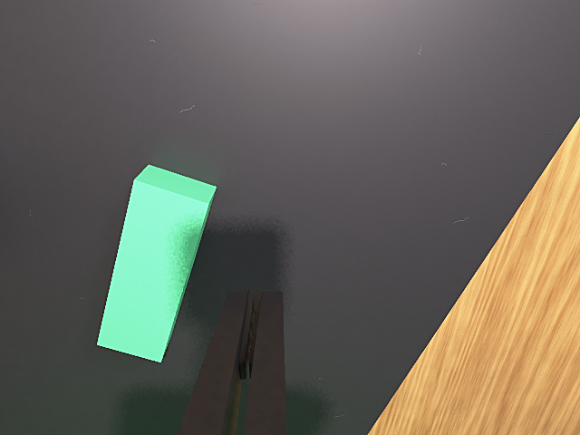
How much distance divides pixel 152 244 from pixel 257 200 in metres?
0.073

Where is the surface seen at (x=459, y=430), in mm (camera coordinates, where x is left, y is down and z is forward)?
(-143, 179, 396)

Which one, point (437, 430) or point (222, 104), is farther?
point (437, 430)

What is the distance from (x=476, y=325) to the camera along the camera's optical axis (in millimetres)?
352

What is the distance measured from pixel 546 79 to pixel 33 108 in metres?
0.312

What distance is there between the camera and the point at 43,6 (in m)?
0.267

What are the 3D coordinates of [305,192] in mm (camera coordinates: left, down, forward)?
(-11, -17, 311)

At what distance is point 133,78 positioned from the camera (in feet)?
0.928

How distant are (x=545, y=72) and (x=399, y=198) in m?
0.112

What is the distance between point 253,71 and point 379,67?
0.246 ft

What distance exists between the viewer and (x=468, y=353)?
0.363 meters

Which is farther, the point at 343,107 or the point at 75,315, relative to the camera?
the point at 75,315

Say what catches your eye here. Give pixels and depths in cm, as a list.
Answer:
- block [154, 261]: 30.0 cm

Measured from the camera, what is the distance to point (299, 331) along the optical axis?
35.7 centimetres

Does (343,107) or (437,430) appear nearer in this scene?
(343,107)

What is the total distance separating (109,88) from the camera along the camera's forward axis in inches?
11.23

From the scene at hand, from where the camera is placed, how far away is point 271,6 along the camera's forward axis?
0.266m

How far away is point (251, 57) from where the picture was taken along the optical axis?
277mm
